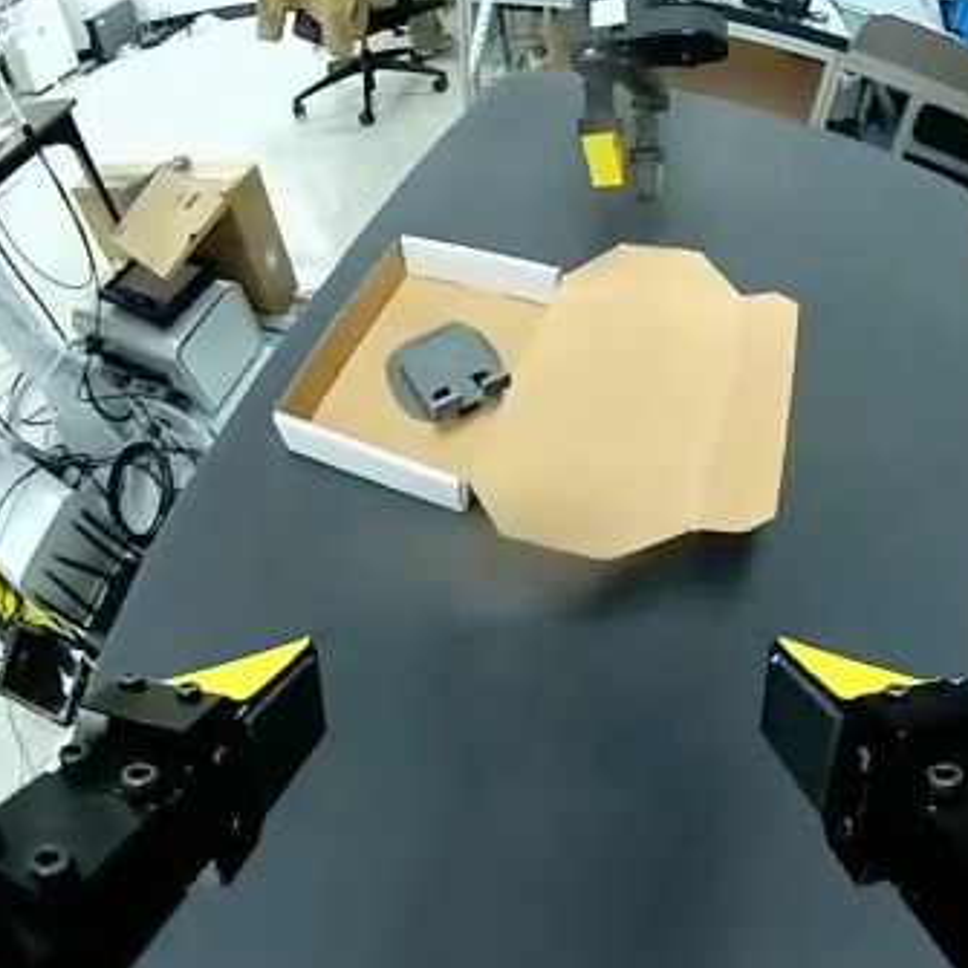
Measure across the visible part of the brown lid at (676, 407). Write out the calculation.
True size ≈ 17.3 cm
Opposite edges: (513, 389), (783, 419)
Size in the image = √((783 − 513)² + (419 − 389)²) = 272 px
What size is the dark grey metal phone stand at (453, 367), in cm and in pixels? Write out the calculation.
True size ≈ 8.2 cm
Opposite edges: (395, 397), (496, 346)
Size in the image = √((496 − 395)² + (397 − 346)²) = 113 px
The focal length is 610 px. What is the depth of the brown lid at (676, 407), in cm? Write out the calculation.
Depth = focal length × true size / size in the image = 610 × 17.3 / 272 = 38.8 cm
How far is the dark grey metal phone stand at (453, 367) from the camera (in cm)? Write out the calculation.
Depth = focal length × true size / size in the image = 610 × 8.2 / 113 = 44.3 cm
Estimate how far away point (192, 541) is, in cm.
36.8
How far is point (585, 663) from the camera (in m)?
0.339
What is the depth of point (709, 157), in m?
0.635
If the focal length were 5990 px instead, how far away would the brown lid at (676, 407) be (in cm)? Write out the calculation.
Depth = focal length × true size / size in the image = 5990 × 17.3 / 272 = 381.0 cm
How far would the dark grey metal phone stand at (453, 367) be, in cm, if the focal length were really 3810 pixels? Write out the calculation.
Depth = focal length × true size / size in the image = 3810 × 8.2 / 113 = 276.5 cm
